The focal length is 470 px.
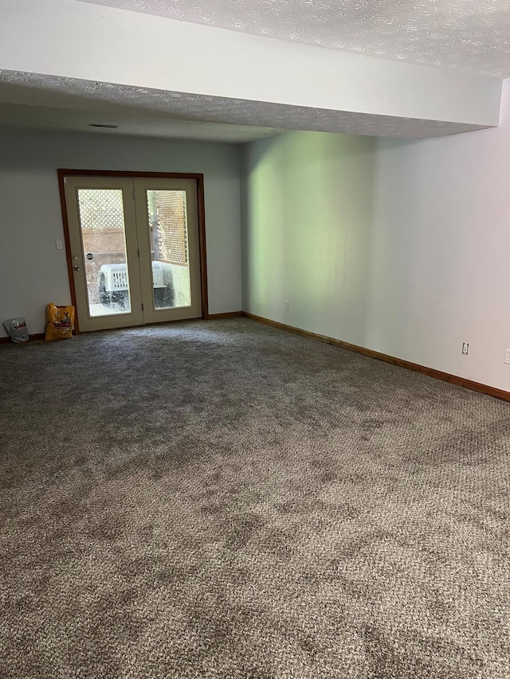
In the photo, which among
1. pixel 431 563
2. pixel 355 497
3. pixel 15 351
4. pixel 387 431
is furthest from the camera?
pixel 15 351

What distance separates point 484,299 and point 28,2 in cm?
357

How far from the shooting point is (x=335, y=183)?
521 centimetres

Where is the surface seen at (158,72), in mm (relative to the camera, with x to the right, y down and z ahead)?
(-501, -1381, 2438)

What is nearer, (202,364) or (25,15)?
(25,15)

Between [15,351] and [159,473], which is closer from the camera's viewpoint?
[159,473]

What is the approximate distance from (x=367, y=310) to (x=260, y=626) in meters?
3.79

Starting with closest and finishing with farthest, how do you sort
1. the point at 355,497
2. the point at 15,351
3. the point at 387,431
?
1. the point at 355,497
2. the point at 387,431
3. the point at 15,351

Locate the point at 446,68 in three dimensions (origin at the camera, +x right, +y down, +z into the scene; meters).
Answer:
(1.31, -1.86, 3.23)

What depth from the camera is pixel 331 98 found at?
289cm

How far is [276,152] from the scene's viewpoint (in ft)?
20.0

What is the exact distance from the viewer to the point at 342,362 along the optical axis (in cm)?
486

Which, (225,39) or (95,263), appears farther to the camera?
(95,263)

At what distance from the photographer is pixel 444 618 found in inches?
68.1

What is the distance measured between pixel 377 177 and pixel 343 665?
167 inches

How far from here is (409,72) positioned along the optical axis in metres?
3.12

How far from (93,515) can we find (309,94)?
2.66 meters

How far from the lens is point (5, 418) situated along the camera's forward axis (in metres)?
3.56

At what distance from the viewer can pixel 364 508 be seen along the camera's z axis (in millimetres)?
2406

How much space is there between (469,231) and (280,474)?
260cm

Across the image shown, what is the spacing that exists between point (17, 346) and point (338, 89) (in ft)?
15.2

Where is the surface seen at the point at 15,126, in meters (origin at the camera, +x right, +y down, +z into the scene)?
(-2.62, -2.33, 5.15)

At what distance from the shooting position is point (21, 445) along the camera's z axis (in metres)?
3.13
